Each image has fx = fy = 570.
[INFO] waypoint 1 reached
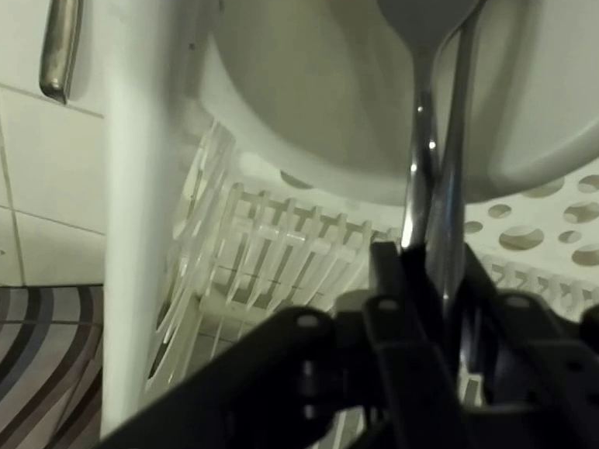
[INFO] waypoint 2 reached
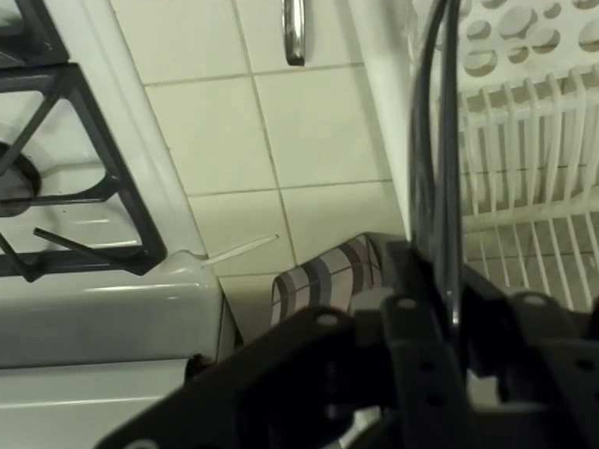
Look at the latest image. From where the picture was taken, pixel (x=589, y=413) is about 3.3in away.
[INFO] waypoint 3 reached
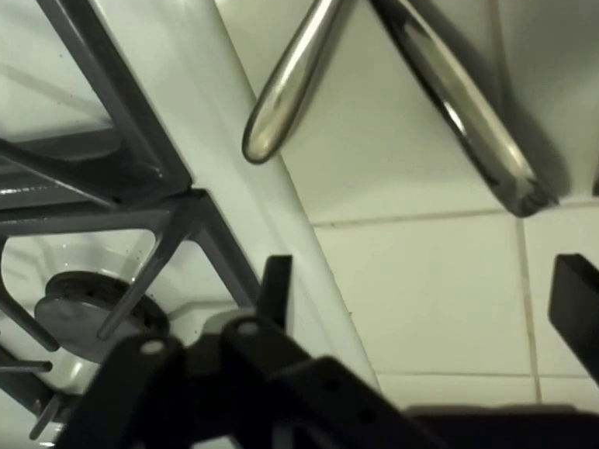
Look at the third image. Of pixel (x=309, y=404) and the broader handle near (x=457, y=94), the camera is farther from the broader handle near (x=457, y=94).
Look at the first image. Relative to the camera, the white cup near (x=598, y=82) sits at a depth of 5.1in.
